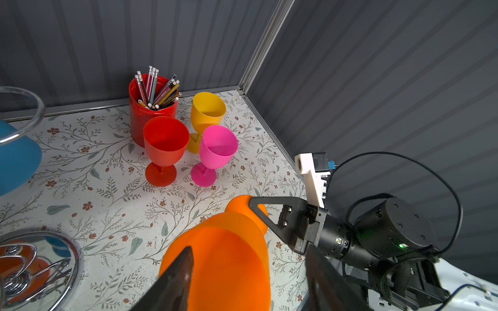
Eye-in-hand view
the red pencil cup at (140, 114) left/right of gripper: left
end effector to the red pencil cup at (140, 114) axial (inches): 12.8
